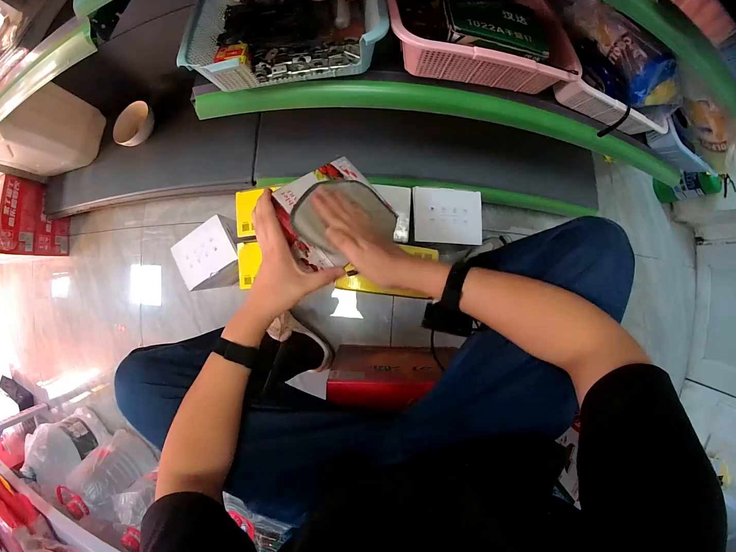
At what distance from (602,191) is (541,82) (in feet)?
2.775

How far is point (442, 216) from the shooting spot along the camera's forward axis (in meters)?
0.634

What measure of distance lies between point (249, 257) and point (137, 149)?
23.47 inches

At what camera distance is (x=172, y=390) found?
34.1 cm

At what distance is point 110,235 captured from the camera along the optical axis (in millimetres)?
876

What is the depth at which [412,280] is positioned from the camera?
401mm

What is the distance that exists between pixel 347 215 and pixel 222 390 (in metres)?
0.300

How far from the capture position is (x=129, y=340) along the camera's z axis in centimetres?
87.3

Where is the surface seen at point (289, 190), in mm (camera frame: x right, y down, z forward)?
(-114, -129, 448)

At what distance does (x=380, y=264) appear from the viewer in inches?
16.27

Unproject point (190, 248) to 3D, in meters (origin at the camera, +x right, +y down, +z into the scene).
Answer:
(-0.393, -0.067, 0.625)

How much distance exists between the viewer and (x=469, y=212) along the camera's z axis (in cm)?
63.4

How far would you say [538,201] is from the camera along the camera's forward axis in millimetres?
839

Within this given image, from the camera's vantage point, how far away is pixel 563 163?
76.9 cm

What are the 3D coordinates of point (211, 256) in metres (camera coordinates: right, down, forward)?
(-0.336, -0.046, 0.625)
